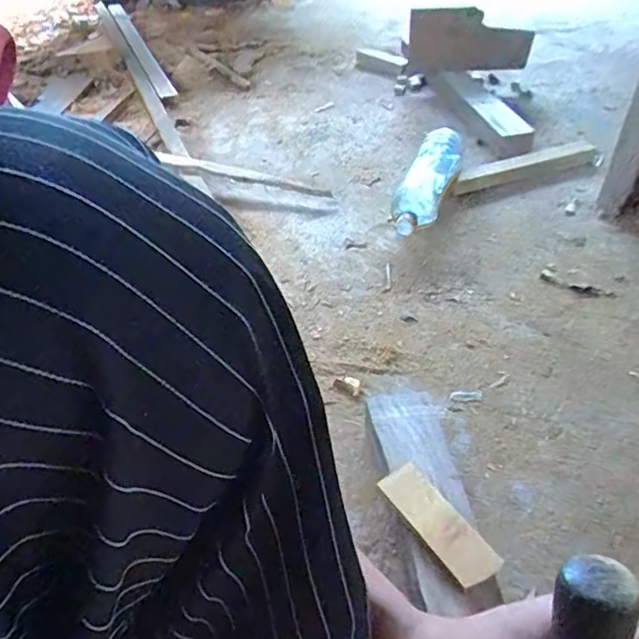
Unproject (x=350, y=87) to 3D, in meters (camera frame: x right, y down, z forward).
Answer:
(0.080, -0.607, 1.451)

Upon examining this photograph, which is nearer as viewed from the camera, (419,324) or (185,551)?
(185,551)

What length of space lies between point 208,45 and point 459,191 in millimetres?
1105

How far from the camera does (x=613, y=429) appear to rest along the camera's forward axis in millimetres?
619

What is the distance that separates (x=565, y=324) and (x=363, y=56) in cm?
121.2

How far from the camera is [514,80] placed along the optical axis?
1397 millimetres

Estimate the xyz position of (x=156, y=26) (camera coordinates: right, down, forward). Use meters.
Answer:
(-0.586, -1.053, 1.990)

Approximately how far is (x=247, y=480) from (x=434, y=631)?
0.466 ft

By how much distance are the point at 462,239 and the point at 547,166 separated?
11.06 inches

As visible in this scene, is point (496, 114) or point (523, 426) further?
point (496, 114)

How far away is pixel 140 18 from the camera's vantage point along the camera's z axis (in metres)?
2.06

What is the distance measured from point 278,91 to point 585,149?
2.626 feet

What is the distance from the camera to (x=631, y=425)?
0.62 m

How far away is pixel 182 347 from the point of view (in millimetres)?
175

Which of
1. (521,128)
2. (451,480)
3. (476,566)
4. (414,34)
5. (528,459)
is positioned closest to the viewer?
(476,566)

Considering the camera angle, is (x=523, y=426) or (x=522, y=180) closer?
(x=523, y=426)

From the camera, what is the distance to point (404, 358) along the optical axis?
714mm

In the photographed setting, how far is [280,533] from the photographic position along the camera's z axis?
205 millimetres

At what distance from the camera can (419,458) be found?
54.3cm

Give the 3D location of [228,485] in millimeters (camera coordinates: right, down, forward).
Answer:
(-32, 59, 198)

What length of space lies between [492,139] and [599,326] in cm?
54.0

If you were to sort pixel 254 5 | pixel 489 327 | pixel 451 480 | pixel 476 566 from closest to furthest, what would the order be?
pixel 476 566 → pixel 451 480 → pixel 489 327 → pixel 254 5

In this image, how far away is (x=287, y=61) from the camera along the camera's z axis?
5.513ft
